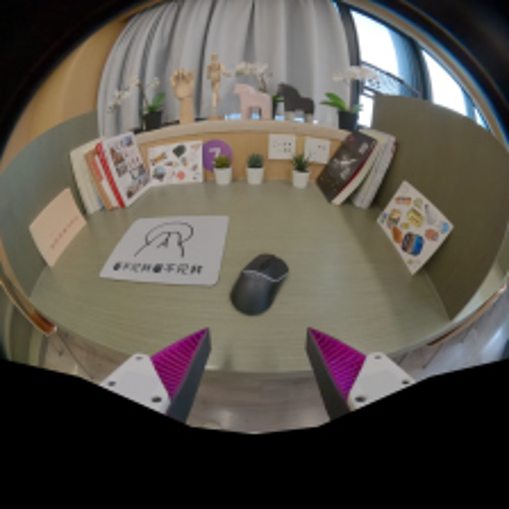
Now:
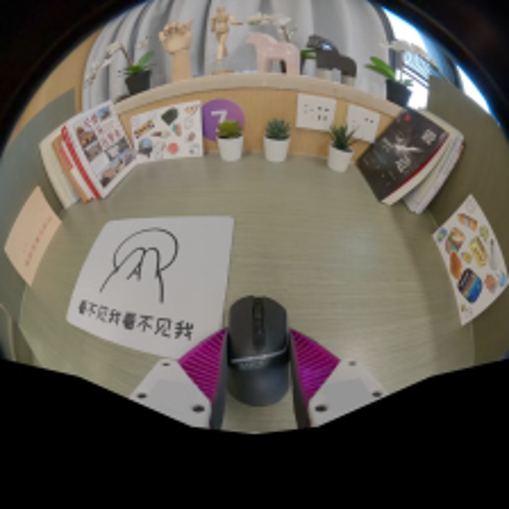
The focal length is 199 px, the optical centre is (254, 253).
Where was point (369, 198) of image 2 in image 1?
[323, 202]
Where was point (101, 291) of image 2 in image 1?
[135, 256]
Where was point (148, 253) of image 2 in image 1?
[172, 234]
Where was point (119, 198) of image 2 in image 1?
[142, 207]
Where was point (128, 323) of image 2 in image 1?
[157, 269]
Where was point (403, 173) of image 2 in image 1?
[345, 179]
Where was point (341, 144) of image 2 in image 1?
[300, 167]
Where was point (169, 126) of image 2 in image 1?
[178, 158]
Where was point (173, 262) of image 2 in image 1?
[190, 238]
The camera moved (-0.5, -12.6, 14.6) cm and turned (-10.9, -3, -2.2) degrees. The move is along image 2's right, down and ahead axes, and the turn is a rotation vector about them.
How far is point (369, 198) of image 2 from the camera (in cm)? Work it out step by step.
Same point in image 1: (323, 202)
Lens distortion: too large to triangulate
Depth ≈ 34.0 cm
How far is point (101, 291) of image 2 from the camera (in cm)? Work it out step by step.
Same point in image 1: (135, 256)
Lens distortion: too large to triangulate
Depth ≈ 21.6 cm
